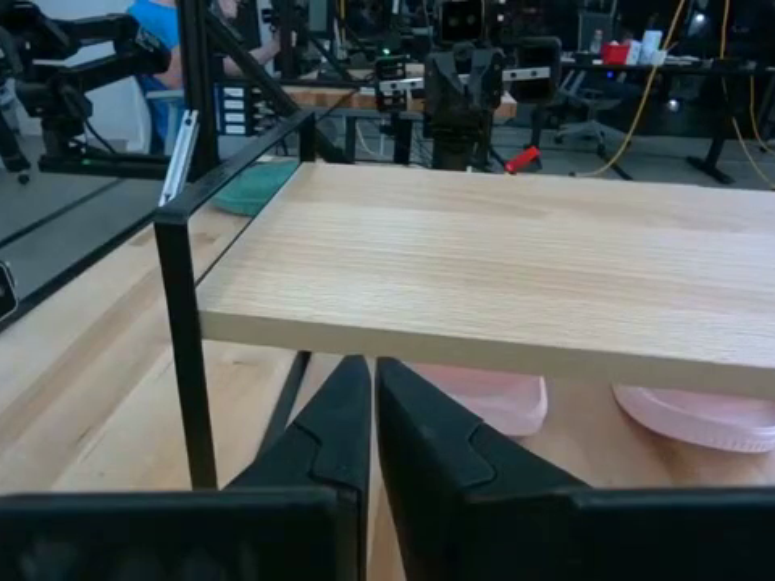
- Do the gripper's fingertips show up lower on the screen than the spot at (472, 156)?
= yes
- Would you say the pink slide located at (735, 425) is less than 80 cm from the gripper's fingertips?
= yes
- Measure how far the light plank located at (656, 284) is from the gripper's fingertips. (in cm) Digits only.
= 14.2
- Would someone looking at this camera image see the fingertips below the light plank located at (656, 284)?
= yes
